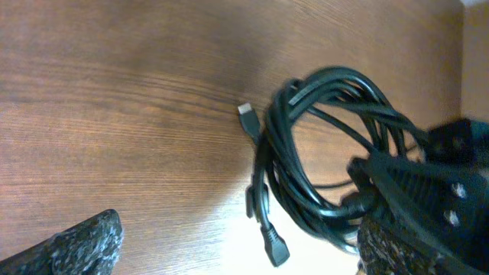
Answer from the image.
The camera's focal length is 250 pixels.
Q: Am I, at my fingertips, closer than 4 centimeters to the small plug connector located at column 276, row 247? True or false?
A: False.
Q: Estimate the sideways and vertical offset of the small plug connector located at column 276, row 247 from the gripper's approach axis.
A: Right: 2.3 centimeters, down: 7.5 centimeters.
